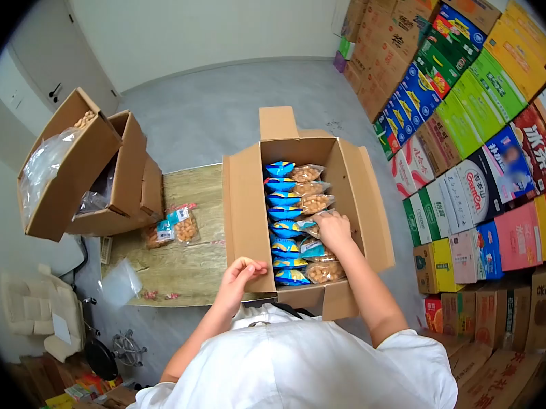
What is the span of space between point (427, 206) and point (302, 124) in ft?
4.29

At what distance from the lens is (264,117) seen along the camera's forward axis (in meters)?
0.60

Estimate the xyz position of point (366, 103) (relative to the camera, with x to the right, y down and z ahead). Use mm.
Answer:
(933, -1023, 1778)

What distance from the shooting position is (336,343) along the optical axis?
0.24 meters

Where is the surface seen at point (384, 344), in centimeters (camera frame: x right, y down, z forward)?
(17.2, 22.0, 24.0)

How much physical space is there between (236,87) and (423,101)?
1654 millimetres

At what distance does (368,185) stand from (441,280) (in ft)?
3.95

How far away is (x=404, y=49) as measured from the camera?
1057mm

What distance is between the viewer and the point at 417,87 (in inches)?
43.30

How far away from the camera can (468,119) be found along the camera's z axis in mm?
736

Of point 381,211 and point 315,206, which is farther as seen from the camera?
point 315,206

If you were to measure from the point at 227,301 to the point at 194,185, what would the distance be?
587 mm

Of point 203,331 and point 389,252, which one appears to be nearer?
point 203,331

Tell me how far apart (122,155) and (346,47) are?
2406mm

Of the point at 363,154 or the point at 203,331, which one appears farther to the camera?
the point at 363,154

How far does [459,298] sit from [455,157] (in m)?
0.93

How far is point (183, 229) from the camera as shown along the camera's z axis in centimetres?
72.0

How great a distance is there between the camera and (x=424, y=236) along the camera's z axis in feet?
4.27

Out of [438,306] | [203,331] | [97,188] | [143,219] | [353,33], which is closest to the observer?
[203,331]

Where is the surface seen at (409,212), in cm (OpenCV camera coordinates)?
(111.8, 6.4, 145.5)

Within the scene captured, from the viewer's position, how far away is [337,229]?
48.8 cm

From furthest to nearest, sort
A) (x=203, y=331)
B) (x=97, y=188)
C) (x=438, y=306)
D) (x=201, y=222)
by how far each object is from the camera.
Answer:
1. (x=438, y=306)
2. (x=201, y=222)
3. (x=97, y=188)
4. (x=203, y=331)

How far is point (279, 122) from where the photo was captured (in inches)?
23.53
